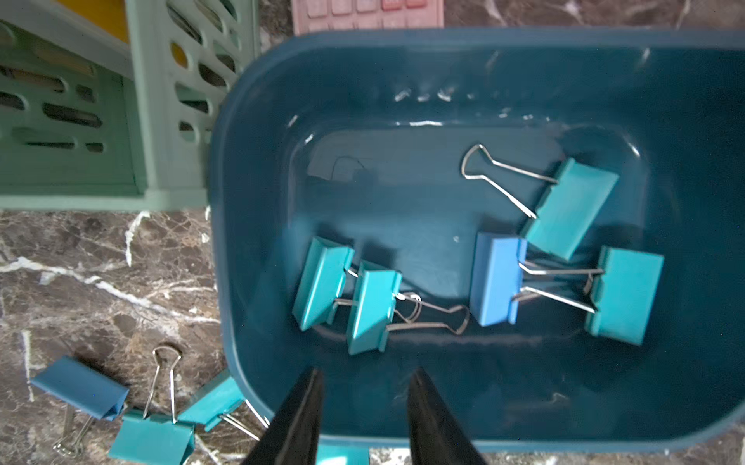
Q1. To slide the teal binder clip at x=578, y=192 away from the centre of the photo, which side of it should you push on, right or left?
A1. left

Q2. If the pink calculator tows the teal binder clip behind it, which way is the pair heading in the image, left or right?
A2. left

